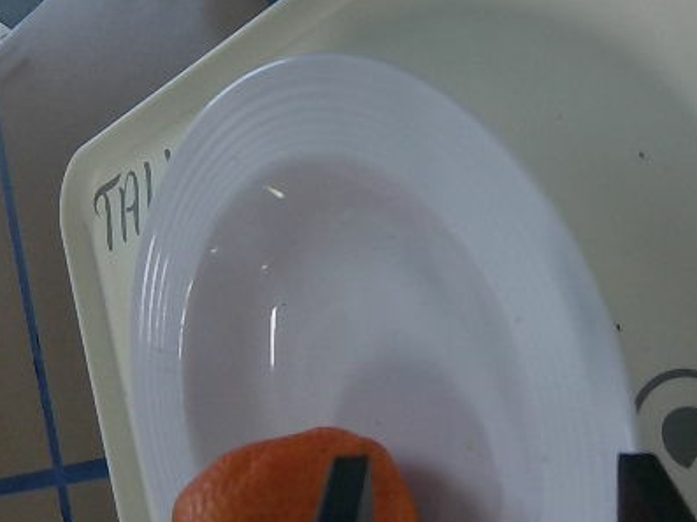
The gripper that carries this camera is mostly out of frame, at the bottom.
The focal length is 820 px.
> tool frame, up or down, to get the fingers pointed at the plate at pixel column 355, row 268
up
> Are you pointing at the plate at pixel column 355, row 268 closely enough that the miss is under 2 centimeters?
nope
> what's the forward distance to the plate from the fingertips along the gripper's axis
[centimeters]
11.5 centimeters
